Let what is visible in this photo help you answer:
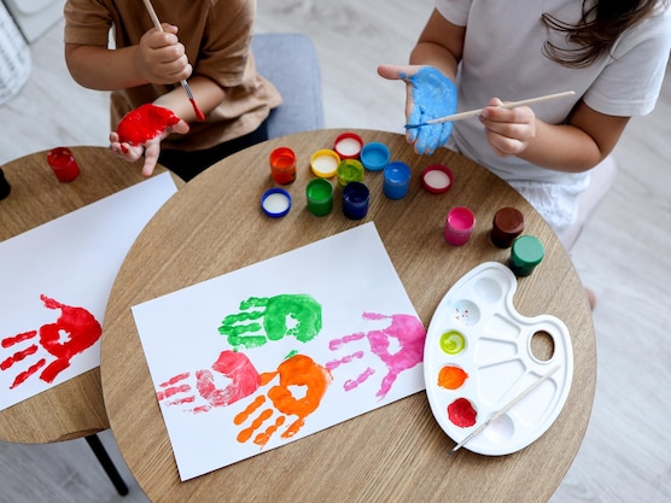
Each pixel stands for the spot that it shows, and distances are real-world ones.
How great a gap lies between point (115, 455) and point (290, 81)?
98 centimetres

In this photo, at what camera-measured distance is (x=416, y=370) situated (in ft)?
2.83

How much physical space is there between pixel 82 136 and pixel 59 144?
75mm

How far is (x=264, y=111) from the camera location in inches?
52.9

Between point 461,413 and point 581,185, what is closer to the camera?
point 461,413

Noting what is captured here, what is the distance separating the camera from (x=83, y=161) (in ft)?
3.74

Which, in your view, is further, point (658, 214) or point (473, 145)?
point (658, 214)

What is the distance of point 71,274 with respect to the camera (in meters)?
1.03

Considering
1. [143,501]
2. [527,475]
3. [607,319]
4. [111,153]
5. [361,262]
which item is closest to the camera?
[527,475]

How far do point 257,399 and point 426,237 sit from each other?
363mm

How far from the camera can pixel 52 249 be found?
1055 mm

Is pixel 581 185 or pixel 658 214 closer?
pixel 581 185

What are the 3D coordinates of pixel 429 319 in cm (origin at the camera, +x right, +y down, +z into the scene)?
(14, 10, 90)

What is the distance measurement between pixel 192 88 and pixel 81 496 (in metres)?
0.97

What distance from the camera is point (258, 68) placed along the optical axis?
1.45 metres

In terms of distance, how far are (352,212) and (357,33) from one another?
53.3 inches

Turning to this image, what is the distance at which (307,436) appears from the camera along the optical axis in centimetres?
82

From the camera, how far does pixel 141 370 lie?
2.83 ft

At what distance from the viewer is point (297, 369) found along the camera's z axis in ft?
2.85

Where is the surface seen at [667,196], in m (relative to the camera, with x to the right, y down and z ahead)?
(0.98, -0.16, 1.82)

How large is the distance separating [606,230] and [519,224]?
982mm

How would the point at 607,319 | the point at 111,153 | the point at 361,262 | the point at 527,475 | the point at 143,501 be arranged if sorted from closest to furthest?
the point at 527,475
the point at 361,262
the point at 111,153
the point at 143,501
the point at 607,319

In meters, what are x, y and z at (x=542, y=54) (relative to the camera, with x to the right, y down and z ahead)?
(0.36, -0.34, 1.06)
